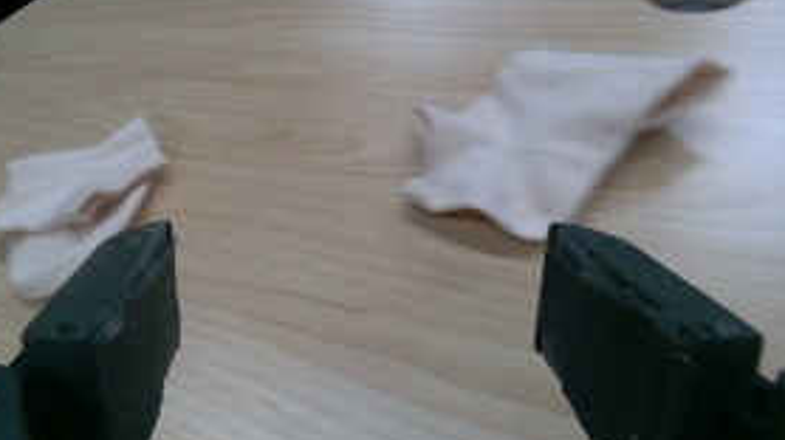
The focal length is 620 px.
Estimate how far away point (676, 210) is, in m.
0.23
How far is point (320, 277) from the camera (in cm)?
24.8
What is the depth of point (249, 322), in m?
0.24
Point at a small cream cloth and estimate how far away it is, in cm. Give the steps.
Pixel: (72, 201)
Opposite edges: (7, 240), (162, 154)
Apparent size = sqrt((162 - 7)**2 + (240 - 154)**2) = 177 px
Physical size ~ 9.1 cm
Distance from the camera = focal length * physical size / apparent size = 620 * 9.1 / 177 = 31.9 cm
